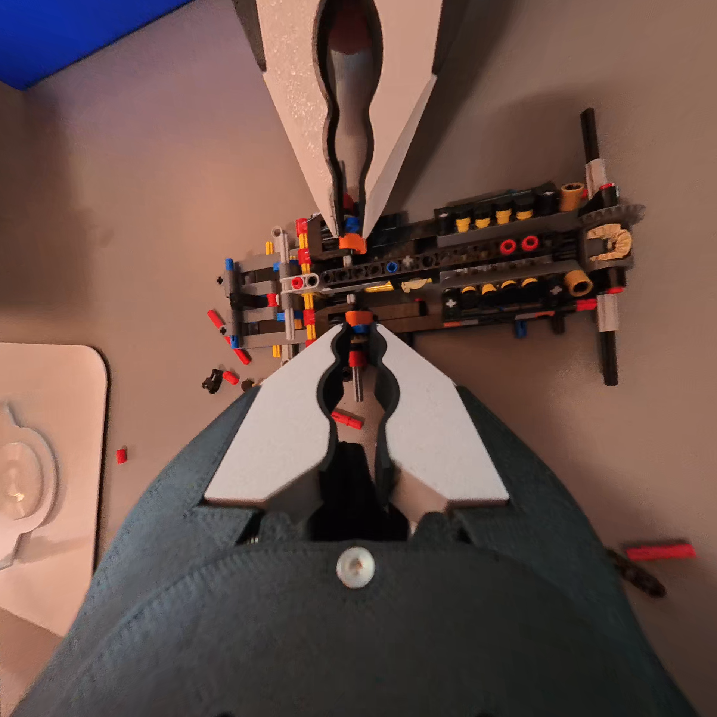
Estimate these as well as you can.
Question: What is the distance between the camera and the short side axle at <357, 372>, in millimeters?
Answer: 157 millimeters

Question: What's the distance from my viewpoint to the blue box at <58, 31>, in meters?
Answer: 0.238 meters

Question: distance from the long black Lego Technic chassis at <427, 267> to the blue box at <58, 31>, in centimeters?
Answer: 36.1 centimeters

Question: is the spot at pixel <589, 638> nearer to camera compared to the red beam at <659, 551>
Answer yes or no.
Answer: Yes

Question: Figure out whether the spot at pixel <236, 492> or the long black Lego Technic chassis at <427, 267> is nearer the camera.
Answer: The spot at pixel <236, 492>

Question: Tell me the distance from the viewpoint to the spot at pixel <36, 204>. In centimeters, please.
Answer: 27.3 centimeters

